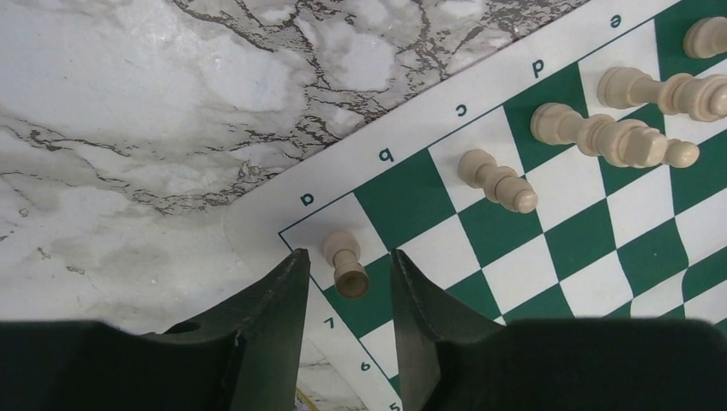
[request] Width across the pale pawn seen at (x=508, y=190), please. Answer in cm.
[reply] About 1.4 cm
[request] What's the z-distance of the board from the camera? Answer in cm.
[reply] About 20.6 cm
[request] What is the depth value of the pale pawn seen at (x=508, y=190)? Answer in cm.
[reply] About 13.5 cm
